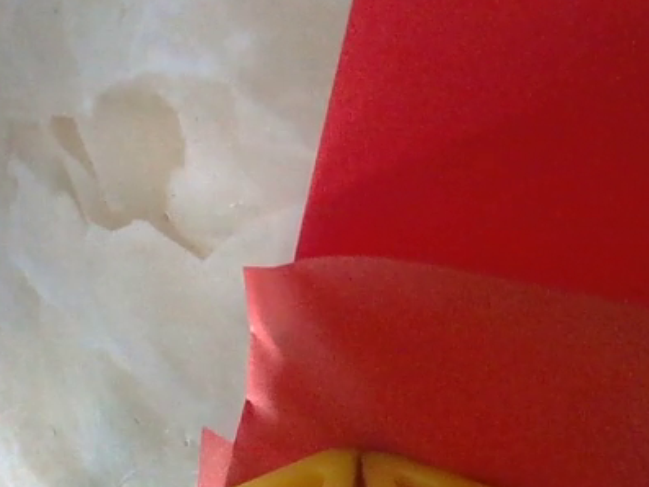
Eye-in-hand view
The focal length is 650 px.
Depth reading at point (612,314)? approx. 6.4 centimetres
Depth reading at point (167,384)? approx. 12.4 centimetres
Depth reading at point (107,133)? approx. 11.6 centimetres
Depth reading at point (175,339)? approx. 11.8 centimetres
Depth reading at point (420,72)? approx. 7.0 centimetres
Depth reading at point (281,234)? approx. 9.3 centimetres
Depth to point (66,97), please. approx. 12.1 centimetres
